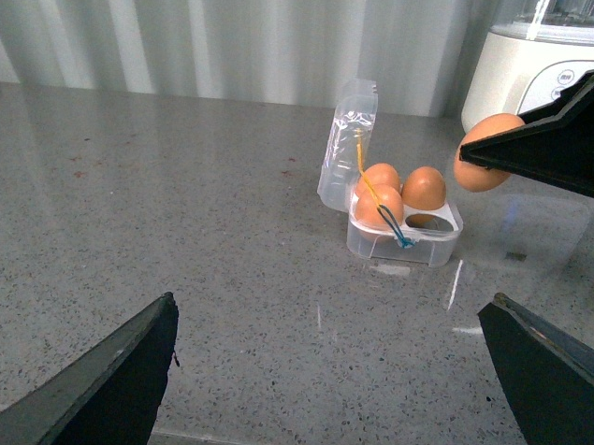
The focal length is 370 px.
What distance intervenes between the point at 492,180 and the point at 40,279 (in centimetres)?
34.7

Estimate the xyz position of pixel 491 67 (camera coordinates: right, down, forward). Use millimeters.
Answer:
(273, -217, 523)

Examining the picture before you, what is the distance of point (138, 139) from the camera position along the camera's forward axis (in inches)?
22.12

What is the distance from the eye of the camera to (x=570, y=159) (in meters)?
0.21

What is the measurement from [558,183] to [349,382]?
0.567ft

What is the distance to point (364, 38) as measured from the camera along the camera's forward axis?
70.2 centimetres

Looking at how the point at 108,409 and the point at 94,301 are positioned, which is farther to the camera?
the point at 94,301

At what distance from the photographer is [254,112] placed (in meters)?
0.72

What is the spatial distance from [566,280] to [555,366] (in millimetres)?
311

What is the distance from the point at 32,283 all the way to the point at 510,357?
32.8cm

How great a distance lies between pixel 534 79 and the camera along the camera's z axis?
1.519 ft

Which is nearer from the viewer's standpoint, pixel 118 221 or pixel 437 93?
pixel 118 221

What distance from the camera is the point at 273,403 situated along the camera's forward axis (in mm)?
214

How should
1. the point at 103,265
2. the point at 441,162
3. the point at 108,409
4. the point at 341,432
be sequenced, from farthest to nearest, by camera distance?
the point at 441,162, the point at 103,265, the point at 341,432, the point at 108,409

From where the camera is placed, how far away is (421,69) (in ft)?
2.37

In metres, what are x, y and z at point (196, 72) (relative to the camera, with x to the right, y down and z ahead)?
(-0.203, -0.304, 0.758)

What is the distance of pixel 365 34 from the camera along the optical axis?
2.286 ft

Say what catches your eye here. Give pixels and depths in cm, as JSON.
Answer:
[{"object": "box", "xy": [404, 243], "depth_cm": 31.0}, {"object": "held egg", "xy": [482, 177], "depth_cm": 25.2}]
